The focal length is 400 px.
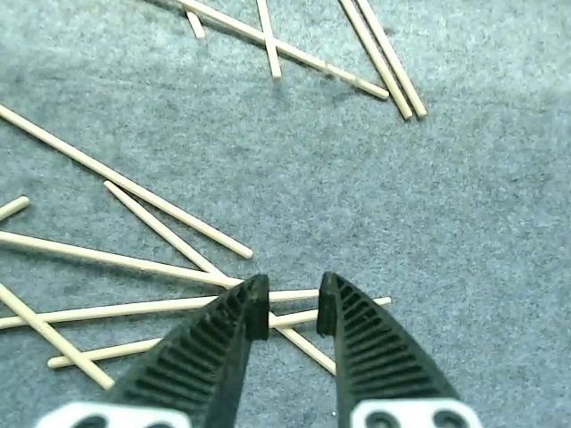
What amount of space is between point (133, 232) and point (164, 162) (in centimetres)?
4.5

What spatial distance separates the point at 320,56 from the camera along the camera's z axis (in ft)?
0.882

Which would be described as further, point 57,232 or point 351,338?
point 57,232

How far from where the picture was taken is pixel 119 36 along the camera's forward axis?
0.254m

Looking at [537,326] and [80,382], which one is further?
[537,326]

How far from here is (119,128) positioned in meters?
0.244

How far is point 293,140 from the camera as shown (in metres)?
0.256

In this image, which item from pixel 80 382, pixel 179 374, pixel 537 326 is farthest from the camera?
pixel 537 326

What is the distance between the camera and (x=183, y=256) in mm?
236

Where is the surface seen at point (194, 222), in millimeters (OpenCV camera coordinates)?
(-59, 4, 236)

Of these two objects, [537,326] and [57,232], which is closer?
[57,232]

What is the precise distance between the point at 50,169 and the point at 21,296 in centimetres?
7.3

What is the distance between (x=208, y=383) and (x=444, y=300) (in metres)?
0.202

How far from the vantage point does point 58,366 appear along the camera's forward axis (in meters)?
0.216

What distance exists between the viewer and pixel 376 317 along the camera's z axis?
0.109m

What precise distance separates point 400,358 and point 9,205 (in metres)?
0.228

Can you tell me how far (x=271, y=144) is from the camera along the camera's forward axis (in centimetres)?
25.4

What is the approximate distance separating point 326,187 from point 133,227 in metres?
0.118

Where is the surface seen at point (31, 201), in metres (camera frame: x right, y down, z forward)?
(-0.150, -0.008, 0.231)

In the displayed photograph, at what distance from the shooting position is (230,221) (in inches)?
9.57

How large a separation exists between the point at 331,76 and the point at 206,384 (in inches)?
8.92

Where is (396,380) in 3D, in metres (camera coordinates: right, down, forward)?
(0.022, 0.036, 0.087)

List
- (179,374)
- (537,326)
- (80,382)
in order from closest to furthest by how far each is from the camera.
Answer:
(179,374) → (80,382) → (537,326)
